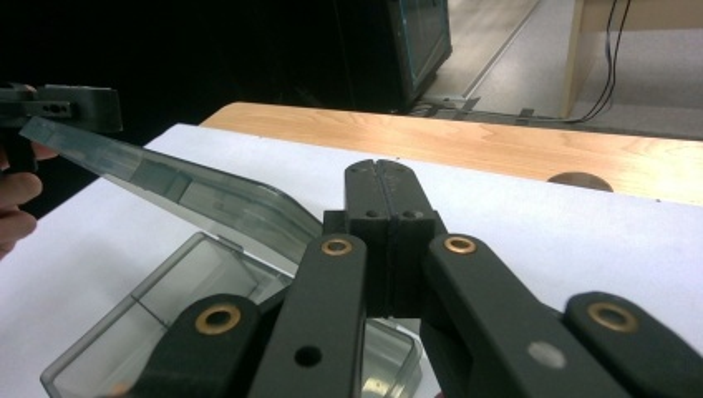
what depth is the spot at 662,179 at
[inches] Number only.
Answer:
10.9
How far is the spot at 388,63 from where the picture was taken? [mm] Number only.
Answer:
1427
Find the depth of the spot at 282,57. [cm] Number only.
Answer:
125.1
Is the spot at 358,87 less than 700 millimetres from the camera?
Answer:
Nope
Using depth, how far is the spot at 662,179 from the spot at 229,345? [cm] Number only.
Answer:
34.6
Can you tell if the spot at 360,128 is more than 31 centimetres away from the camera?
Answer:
Yep
